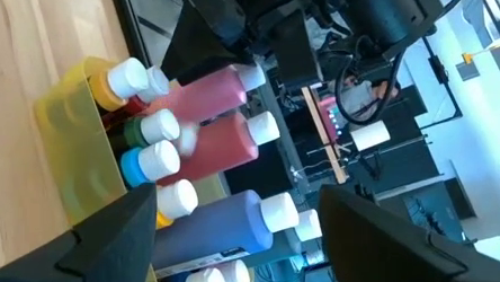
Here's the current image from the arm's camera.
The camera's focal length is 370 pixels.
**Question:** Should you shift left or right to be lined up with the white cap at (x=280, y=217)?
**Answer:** Right

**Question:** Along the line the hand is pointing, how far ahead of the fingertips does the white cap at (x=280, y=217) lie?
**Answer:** 15.0 centimetres

